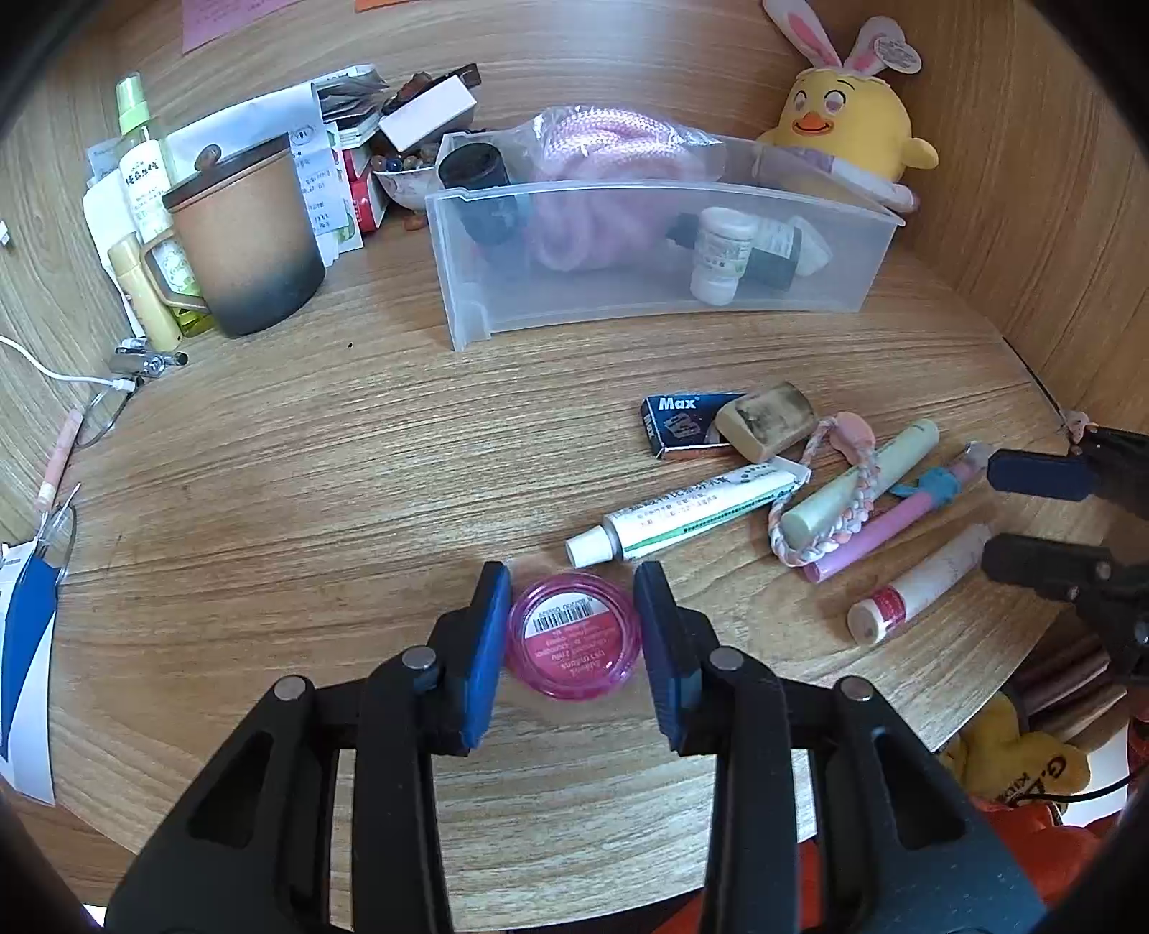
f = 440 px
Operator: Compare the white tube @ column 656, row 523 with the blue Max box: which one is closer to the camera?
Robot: the white tube
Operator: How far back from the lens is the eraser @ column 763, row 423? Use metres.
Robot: 0.147 m
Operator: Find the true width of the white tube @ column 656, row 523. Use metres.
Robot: 0.014 m
